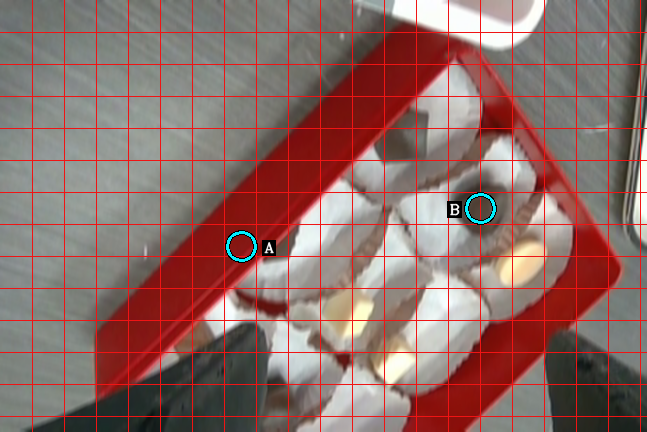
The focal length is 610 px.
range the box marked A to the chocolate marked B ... 14.9 cm.
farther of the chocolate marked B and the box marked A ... The chocolate.
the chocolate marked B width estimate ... 3.2 cm.
